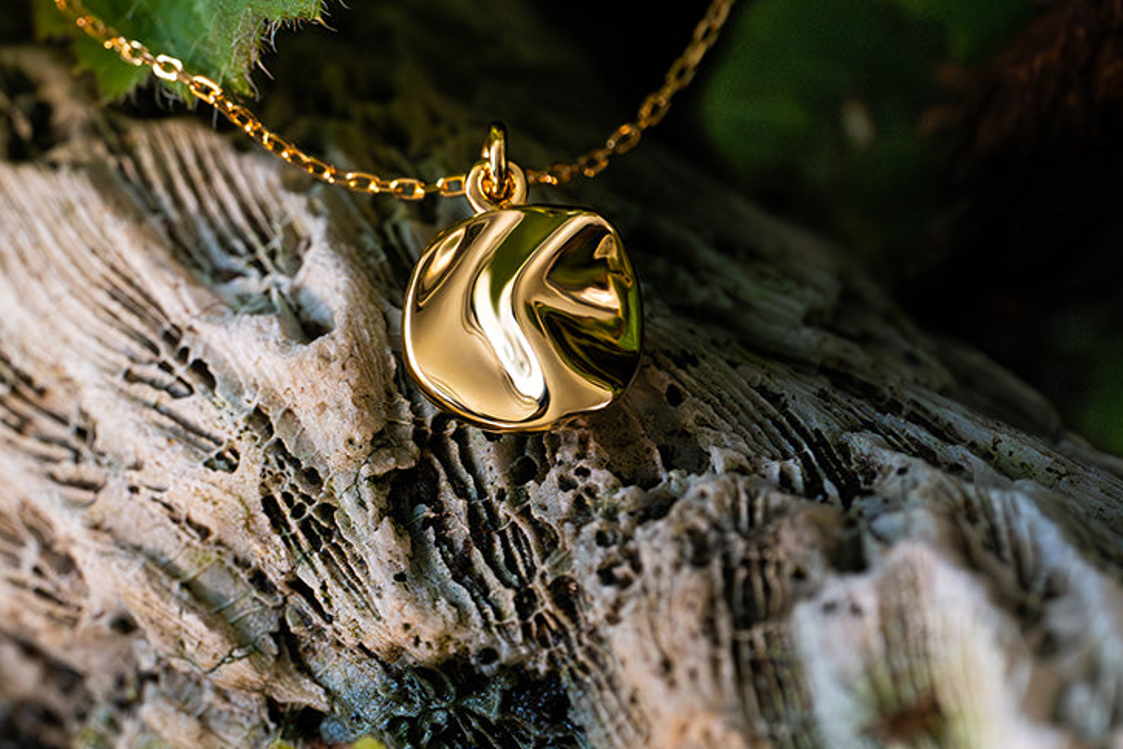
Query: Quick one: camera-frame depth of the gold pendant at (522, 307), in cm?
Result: Estimated at 11.9 cm.
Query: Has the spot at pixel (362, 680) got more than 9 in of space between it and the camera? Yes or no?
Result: no
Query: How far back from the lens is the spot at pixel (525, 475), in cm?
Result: Around 12.3 cm.
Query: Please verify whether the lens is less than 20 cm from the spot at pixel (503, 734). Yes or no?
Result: yes
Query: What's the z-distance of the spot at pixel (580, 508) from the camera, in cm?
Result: Approximately 12.0 cm.
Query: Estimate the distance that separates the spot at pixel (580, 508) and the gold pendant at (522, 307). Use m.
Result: About 0.011 m.
